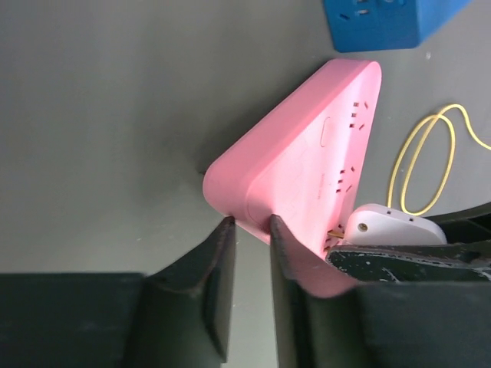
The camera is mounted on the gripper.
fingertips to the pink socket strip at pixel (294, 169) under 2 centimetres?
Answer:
no
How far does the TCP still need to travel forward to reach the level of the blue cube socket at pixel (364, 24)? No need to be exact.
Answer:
The blue cube socket at pixel (364, 24): 10 centimetres.
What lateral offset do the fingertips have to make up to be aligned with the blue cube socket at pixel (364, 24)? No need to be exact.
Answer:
Probably 6 centimetres to the right.
